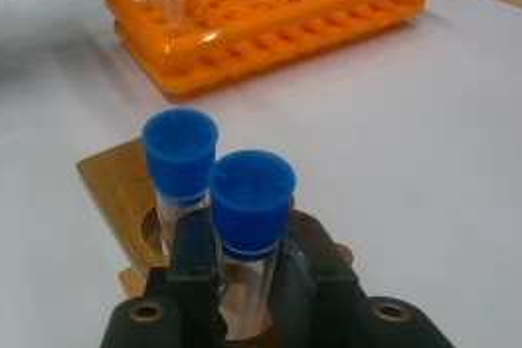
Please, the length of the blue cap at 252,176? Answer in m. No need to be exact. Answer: ~0.02 m.
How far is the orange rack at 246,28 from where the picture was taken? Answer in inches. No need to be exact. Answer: ~11 in.
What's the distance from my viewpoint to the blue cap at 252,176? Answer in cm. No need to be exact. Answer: ~7 cm.
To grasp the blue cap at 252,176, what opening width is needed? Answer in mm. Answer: ~12 mm.
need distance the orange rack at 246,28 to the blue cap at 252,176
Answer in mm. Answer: ~252 mm.
